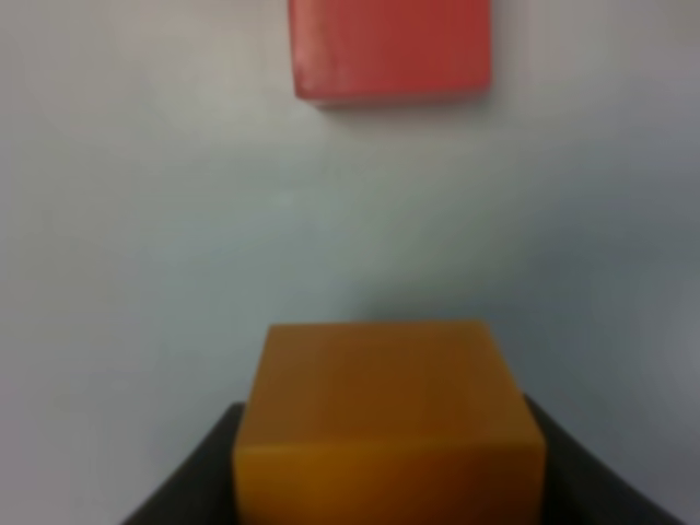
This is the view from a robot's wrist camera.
Q: Where in the image can you see a red block?
A: (388, 49)
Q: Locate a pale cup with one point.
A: Pale cup not visible.
